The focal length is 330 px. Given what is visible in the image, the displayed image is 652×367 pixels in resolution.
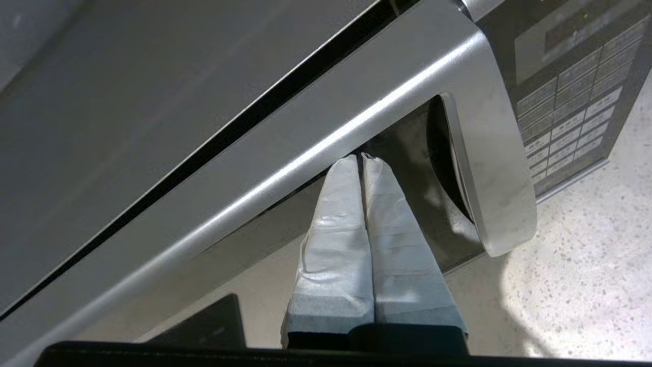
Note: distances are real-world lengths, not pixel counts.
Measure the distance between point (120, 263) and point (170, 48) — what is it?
10.7cm

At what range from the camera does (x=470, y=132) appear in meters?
0.116

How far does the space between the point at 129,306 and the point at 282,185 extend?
0.097 metres

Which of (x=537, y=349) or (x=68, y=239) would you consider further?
(x=537, y=349)

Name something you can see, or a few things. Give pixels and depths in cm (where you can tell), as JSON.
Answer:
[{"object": "black button panel", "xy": [570, 96]}, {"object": "curved silver door handle", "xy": [489, 178], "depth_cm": 13.7}]

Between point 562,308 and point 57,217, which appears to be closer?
point 57,217

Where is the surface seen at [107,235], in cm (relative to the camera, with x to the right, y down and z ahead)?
(-9.8, 2.3, 14.7)

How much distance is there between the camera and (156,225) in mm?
133

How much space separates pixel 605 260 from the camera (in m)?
0.276

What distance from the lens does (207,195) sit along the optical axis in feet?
0.405

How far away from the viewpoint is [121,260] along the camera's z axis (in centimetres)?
13.6

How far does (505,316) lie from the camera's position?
29.7cm

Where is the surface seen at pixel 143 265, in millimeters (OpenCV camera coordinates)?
(-73, 32, 131)

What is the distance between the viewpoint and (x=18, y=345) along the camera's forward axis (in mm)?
155

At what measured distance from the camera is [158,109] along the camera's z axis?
0.158 metres

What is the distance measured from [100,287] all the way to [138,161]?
0.186 ft

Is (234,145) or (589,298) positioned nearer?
(234,145)
